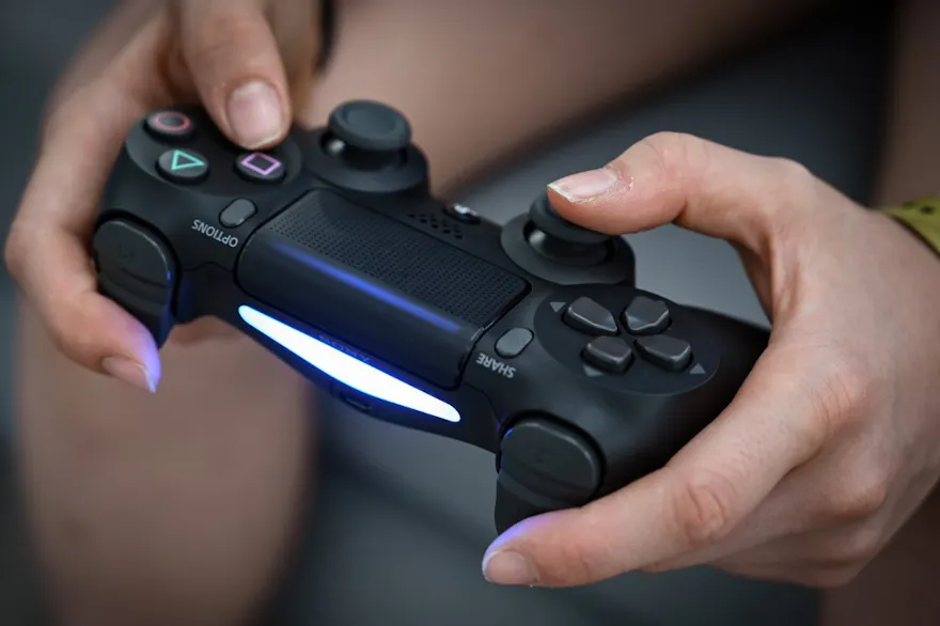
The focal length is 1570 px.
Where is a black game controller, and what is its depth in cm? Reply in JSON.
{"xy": [419, 298], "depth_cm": 35.0}
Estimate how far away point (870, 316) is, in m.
0.36
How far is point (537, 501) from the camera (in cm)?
33.2
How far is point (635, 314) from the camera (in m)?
0.35
